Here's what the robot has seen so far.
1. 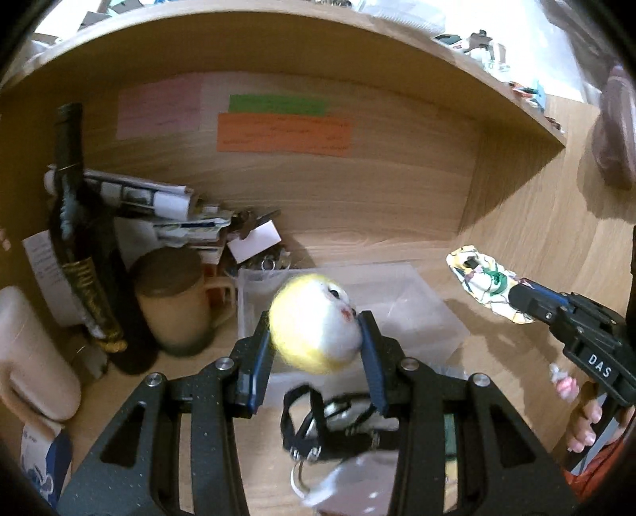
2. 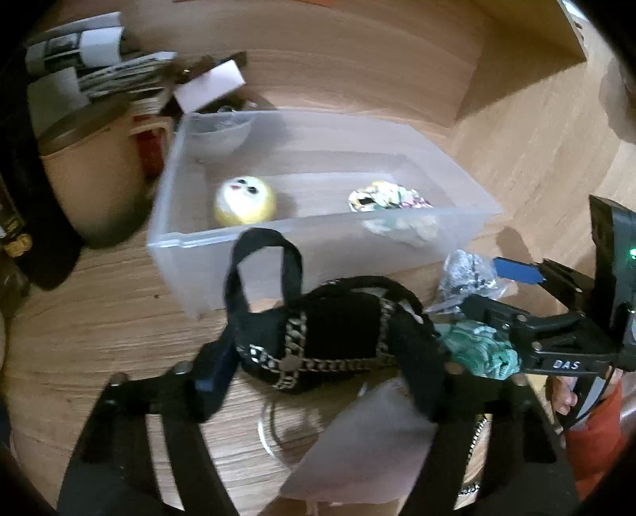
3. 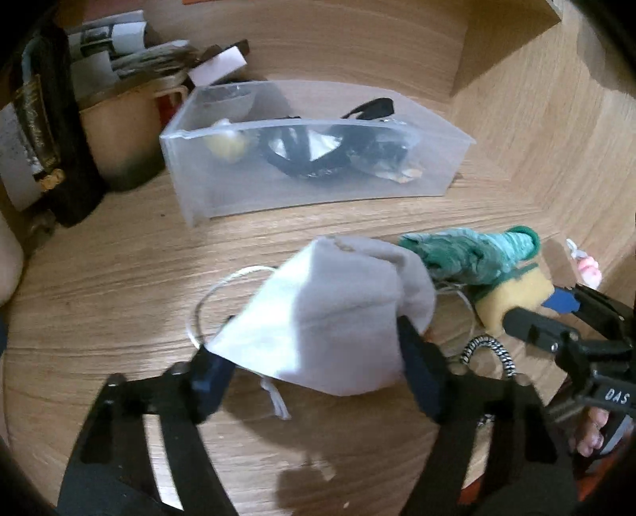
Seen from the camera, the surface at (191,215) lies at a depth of 0.16 m.
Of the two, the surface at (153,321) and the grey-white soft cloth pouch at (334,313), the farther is the surface at (153,321).
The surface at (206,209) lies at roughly 0.16 m from the camera.
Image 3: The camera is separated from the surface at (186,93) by 0.17 m.
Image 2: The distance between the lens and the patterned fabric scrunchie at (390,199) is 0.22 m.
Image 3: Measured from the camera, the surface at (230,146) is 0.13 m away.
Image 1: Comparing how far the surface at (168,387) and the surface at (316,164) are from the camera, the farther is the surface at (316,164).
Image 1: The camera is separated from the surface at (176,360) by 0.24 m.
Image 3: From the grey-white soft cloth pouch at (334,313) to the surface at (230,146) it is 0.11 m.
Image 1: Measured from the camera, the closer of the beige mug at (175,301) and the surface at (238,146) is the beige mug at (175,301).
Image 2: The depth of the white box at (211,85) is 0.19 m.
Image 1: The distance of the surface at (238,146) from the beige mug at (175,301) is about 0.24 m.
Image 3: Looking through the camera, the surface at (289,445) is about 0.09 m away.
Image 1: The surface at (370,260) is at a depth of 0.50 m.
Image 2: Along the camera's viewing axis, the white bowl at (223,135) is 0.20 m out.
